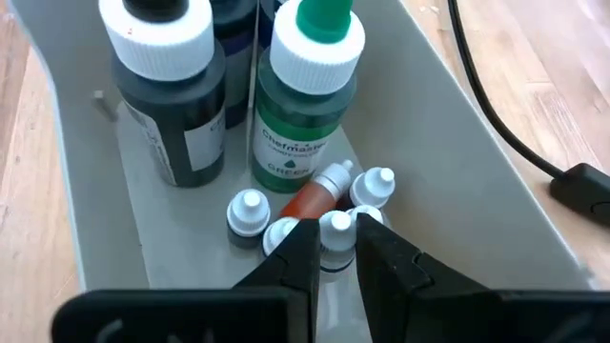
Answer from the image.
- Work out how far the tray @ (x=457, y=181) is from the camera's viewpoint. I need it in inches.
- 4.7 in
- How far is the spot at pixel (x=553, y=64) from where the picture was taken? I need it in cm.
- 27.2 cm
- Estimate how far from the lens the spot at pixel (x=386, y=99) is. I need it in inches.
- 5.9 in
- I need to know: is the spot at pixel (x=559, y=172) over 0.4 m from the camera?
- No
